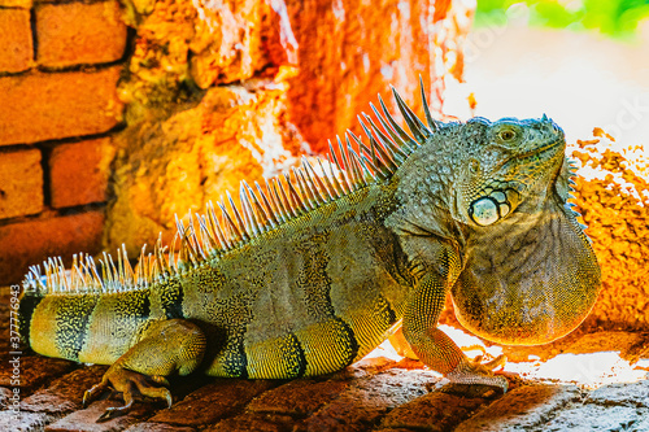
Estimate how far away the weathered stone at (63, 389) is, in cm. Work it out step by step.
Edges: (21, 410), (104, 366)
True size ≈ 41.9 cm
Size in pixels = √((104 - 21)² + (410 - 366)²) = 94 px
Focal length ≈ 680 px
Depth = focal length × true size / size in pixels = 680 × 41.9 / 94 = 303.1 cm
